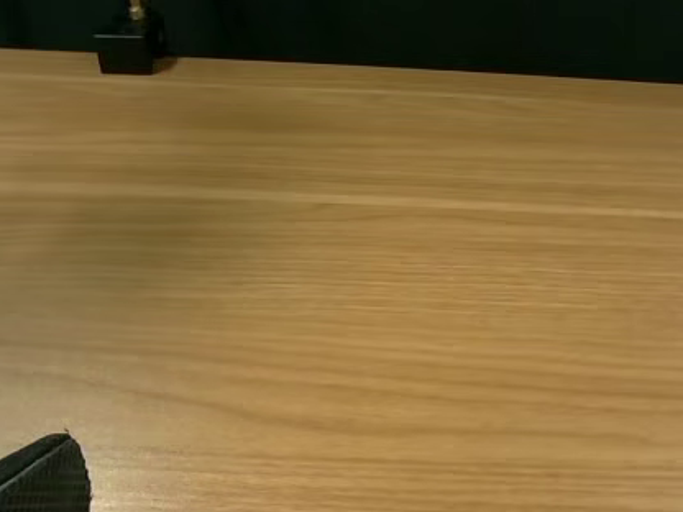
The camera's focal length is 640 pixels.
Looking through the camera, the black stand located at 128,46 is about 22.1 inches away.
Looking through the camera, the point at 412,45 is about 27.1 inches away.
Looking through the camera, the point at 270,343 is about 12.5 inches away.
Looking through the camera, the point at 670,450 is about 10.4 inches away.
Looking through the camera, the point at 401,406 is about 11.2 inches away.
Looking through the camera, the point at 214,317 is about 13.0 inches away.
The real-world distance between the point at 412,45 and the black stand located at 128,46 is approximately 11.6 inches.
In this image, the depth of the point at 252,192 is roughly 16.7 inches.
